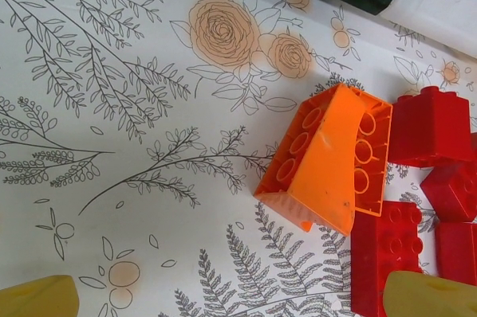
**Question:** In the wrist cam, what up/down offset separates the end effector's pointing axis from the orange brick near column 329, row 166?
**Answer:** up by 1.4 cm

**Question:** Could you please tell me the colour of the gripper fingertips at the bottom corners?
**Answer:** The gripper fingertips are yellow.

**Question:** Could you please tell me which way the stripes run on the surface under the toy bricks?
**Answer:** The surface isn't striped; it is printed with flowers, leaves and branches.

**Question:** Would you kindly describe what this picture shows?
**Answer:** Several toy building bricks lie on a light surface printed with flowers and leafy branches, with two gripper fingertips visible at the bottom corners.

